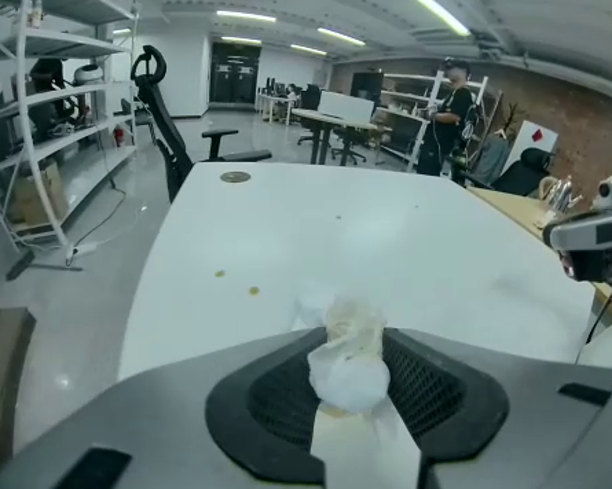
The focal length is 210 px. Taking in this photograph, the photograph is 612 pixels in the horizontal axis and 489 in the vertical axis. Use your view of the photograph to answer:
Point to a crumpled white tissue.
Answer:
[350,364]

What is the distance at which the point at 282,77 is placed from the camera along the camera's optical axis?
5290 millimetres

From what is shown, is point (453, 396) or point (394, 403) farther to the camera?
point (394, 403)

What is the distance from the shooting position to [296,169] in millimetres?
458

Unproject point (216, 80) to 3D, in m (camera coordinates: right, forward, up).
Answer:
(-2.969, 5.255, 4.886)

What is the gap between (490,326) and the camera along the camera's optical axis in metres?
0.169

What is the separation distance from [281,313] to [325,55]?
743.6 centimetres

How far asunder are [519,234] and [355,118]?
1.973 m

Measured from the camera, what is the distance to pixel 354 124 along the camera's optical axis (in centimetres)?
178.6

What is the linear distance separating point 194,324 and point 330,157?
3.460 meters

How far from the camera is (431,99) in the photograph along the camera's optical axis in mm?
2822

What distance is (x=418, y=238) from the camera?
0.961 ft

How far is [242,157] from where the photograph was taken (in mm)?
916

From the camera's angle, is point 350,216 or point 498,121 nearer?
point 350,216

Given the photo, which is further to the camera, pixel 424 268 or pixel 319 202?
pixel 319 202

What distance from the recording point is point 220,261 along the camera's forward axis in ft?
0.729

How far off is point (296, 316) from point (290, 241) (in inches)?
4.12

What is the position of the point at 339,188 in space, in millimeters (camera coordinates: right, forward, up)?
(64, 402, 112)
